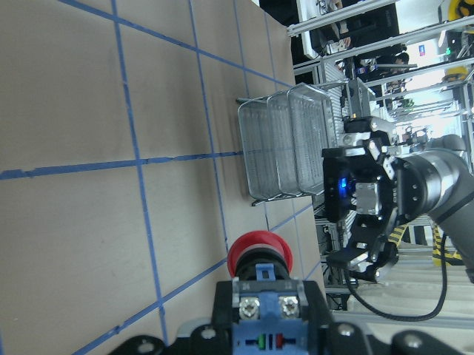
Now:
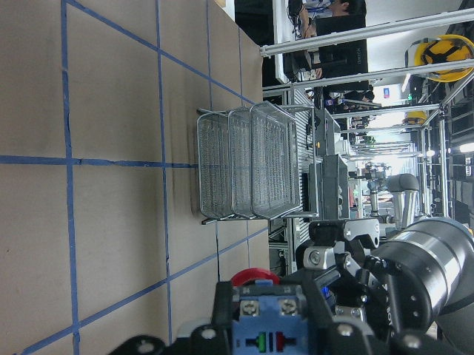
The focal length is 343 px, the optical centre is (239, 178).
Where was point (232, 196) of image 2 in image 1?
[277, 177]
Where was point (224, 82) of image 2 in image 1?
[257, 68]
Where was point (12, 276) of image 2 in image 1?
[109, 262]
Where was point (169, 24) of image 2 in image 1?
[203, 23]
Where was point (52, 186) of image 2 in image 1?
[128, 185]
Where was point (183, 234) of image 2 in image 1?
[236, 217]
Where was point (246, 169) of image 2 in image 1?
[289, 150]
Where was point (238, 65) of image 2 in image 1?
[268, 49]
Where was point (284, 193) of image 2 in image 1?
hidden
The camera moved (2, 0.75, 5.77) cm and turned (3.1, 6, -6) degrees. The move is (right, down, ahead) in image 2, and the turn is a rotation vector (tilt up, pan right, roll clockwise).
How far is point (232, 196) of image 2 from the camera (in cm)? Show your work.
Match in image 1: (277, 177)
Lens distortion: small
Without the rotation = (277, 177) rotated by (-3.1, -6, 6) degrees = (240, 198)
Parallax in x = 240 - 232 = 8 px, too small to triangulate
Estimated depth: about 81.1 cm
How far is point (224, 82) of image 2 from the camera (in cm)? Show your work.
Match in image 1: (257, 68)
Lens distortion: small
Without the rotation = (257, 68) rotated by (-3.1, -6, 6) degrees = (231, 89)
Parallax in x = 231 - 224 = 7 px, too small to triangulate
Estimated depth: about 102.7 cm
